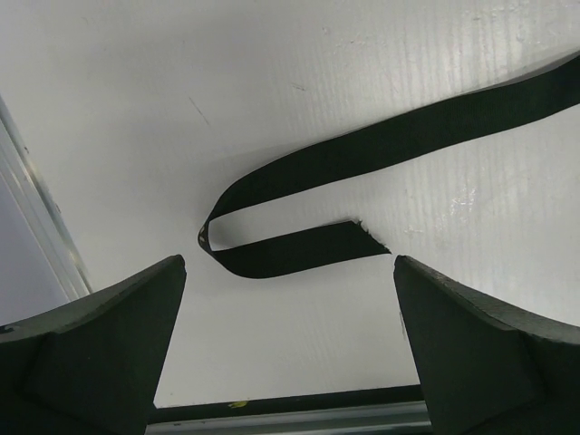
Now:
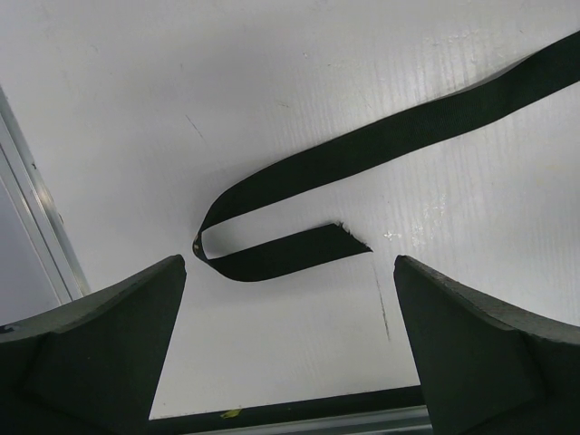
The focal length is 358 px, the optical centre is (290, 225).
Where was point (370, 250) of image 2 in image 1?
[388, 252]
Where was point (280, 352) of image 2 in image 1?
[290, 347]
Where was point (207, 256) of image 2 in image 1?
[213, 248]
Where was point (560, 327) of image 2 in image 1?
on the gripper
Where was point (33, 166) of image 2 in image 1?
[26, 150]
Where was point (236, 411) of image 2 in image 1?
[244, 402]
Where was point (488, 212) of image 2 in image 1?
[520, 210]
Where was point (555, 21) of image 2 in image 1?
out of view
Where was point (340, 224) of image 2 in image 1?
[358, 222]
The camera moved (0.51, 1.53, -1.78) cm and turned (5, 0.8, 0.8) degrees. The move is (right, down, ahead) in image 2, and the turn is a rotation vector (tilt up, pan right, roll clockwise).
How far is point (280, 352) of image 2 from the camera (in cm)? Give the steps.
Match in image 1: (290, 347)
Lens distortion: small
With the camera's turn undone = (290, 347) rotated by (-5, -0.8, -0.8) degrees = (287, 383)
Parallax in y = 383 − 352 = 31 px
Pixels from centre = 383 − 225 = 158 px
Depth = (focal length × move down − pixels from centre × move ahead) / parallax = (358 × 1.53 − 158 × (-1.78)) / 31 = (547.74 − (-281.24)) / 31 = 828.98 / 31 = 26.7 cm
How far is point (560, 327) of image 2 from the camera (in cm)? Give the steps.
Match in image 1: it moves with the camera, so can't triangulate
Depth by eye ≈ 7.6 cm
